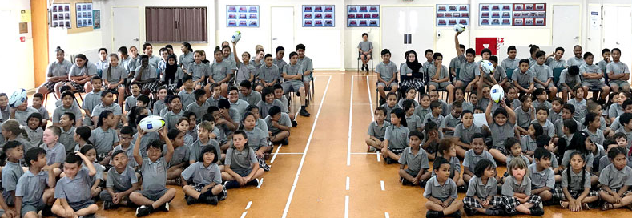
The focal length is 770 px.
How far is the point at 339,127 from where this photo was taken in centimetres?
1488

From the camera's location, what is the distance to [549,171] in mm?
9312

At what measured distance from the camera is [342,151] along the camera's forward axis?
501 inches

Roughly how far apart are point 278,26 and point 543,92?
44.1 ft

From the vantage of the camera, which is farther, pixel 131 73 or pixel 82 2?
pixel 82 2

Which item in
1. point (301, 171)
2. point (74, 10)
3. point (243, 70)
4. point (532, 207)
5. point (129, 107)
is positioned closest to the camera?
point (532, 207)

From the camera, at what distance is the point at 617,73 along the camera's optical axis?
1554 cm

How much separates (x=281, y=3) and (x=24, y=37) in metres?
8.46

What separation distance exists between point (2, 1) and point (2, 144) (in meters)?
8.56

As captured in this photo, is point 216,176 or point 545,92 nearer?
point 216,176

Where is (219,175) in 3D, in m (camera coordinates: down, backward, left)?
(0.85, -9.74, 1.23)

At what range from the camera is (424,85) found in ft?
51.8

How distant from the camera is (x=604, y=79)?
52.1ft

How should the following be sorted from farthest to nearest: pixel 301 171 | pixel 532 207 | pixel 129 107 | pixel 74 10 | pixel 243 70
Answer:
1. pixel 74 10
2. pixel 243 70
3. pixel 129 107
4. pixel 301 171
5. pixel 532 207

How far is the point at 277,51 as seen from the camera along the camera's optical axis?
55.6 ft

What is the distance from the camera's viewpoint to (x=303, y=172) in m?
11.2

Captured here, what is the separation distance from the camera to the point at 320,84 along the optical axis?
21.6 m

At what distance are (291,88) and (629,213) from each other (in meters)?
8.71

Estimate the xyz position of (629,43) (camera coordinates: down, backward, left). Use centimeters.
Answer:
(-166, -1953, -798)

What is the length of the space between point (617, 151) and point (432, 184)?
230cm

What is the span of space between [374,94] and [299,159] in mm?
7603

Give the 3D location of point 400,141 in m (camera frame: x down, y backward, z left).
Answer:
(0.50, -11.73, -1.28)

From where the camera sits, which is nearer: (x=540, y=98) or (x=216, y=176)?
(x=216, y=176)
